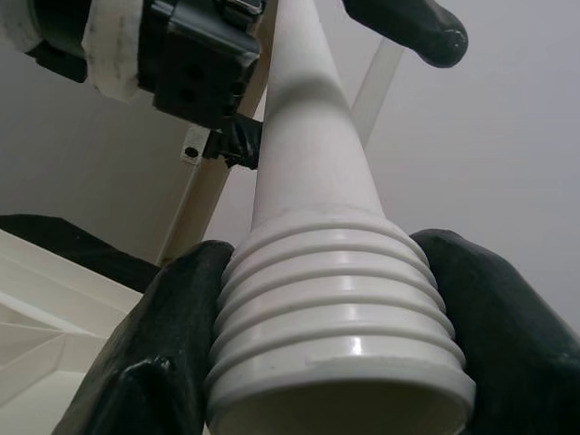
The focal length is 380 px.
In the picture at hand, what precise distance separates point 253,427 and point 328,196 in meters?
0.047

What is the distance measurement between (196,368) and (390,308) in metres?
0.033

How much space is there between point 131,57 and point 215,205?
552mm

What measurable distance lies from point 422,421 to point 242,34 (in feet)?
0.359

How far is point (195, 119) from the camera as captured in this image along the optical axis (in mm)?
130

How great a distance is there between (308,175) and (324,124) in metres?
0.025

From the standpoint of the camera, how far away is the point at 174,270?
0.243 feet

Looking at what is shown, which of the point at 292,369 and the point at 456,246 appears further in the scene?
the point at 456,246

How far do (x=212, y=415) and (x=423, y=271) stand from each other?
45 millimetres

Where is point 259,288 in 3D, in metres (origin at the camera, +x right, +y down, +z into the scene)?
(-0.005, 0.012, 0.064)

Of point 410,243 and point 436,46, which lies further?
point 436,46

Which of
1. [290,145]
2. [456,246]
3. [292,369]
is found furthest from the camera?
[290,145]

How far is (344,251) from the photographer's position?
0.213 ft

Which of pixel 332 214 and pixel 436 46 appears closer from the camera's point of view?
pixel 332 214

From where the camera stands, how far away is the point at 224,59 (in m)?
0.112

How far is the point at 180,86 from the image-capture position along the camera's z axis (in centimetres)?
11.7

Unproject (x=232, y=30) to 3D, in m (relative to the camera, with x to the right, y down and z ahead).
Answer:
(-0.017, -0.056, 0.111)

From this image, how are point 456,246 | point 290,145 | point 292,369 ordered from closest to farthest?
point 292,369 → point 456,246 → point 290,145

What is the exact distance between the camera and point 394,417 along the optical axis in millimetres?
63

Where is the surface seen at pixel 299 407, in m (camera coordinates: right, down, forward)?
(0.001, 0.030, 0.061)

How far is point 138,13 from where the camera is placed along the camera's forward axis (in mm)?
102

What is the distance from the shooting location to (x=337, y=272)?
6.1 cm

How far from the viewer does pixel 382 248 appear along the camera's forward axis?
67mm
